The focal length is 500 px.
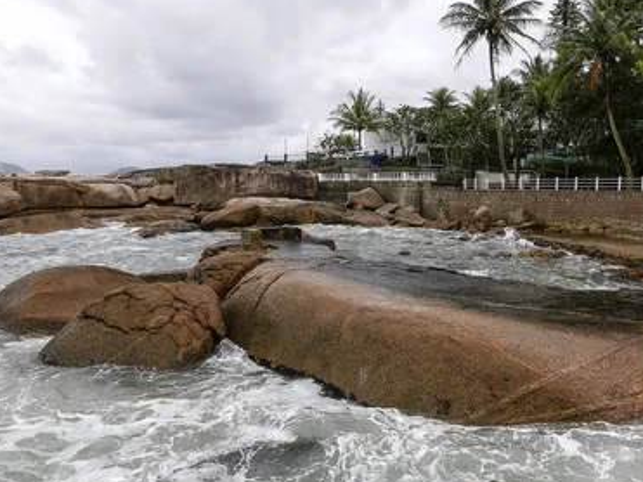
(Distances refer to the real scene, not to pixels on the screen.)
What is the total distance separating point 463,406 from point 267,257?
20.5 ft

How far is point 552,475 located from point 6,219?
1217 inches

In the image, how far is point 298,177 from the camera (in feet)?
123

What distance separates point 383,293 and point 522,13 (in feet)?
90.6

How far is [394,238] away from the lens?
944 inches

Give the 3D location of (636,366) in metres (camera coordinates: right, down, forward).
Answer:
(3.77, 1.50, 5.57)

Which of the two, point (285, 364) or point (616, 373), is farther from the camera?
point (285, 364)

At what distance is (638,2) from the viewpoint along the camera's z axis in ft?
88.2

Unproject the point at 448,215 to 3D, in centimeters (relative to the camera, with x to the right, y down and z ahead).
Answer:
(791, -156, 3015)

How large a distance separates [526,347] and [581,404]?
2.81 ft

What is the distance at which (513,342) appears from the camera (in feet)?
19.3

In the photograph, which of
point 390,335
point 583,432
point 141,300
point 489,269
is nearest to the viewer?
point 583,432

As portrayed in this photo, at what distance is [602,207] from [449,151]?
1793 centimetres

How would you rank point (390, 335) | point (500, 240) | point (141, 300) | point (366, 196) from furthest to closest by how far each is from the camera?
point (366, 196), point (500, 240), point (141, 300), point (390, 335)

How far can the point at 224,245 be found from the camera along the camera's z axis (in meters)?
14.5

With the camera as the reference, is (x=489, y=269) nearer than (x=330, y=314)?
No

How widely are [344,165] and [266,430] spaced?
45.9 m

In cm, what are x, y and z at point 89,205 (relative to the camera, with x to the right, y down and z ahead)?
(-1463, -227, 3362)

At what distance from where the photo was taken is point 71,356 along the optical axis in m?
8.02

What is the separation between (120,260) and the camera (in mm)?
18828

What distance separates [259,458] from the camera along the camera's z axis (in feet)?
17.7

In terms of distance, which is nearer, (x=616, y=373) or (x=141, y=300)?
(x=616, y=373)

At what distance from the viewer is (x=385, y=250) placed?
20062mm
